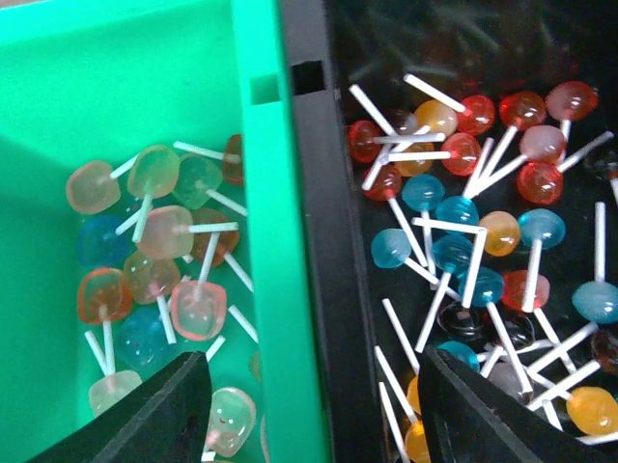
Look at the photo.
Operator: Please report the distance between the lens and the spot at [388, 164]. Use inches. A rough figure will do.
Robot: 5
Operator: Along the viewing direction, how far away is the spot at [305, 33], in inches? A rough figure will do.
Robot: 3
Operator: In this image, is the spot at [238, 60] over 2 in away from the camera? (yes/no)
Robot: yes
